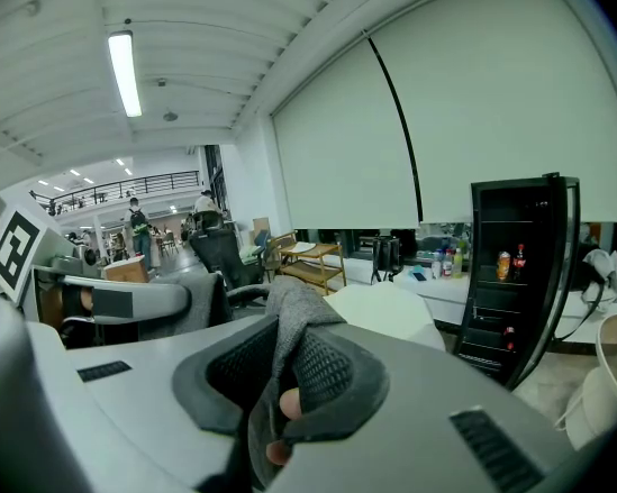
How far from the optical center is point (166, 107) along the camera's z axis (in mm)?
1386

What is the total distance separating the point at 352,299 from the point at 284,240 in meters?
1.243

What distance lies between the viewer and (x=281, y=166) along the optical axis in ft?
7.384

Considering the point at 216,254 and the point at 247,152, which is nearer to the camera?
the point at 216,254

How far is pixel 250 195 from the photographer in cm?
282.5

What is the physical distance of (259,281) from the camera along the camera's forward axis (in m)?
1.654

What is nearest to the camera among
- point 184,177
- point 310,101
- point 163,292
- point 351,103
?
point 163,292

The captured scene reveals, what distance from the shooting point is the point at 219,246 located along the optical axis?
128.9 centimetres

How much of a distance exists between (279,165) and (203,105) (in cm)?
148.7

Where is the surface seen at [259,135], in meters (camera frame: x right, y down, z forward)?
(-0.694, -1.621, 2.106)

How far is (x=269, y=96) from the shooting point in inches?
64.87

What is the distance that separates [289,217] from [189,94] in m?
2.214

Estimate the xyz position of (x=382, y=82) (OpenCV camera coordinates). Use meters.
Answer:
(0.647, -1.291, 0.978)

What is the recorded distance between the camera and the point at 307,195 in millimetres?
2054

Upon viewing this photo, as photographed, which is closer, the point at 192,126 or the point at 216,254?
the point at 216,254

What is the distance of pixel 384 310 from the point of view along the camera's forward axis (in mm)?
959

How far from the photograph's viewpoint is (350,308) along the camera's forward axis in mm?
1112

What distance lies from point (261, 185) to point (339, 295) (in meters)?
2.009

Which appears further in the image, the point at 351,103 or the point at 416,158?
the point at 351,103

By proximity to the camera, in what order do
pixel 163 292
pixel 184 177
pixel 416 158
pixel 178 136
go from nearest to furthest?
pixel 163 292 < pixel 416 158 < pixel 178 136 < pixel 184 177

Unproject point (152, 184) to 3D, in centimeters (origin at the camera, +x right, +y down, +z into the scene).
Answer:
(-509.4, -195.0, 400.4)

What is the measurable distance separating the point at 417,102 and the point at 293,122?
57.57 inches

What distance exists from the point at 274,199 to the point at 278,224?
1.154ft
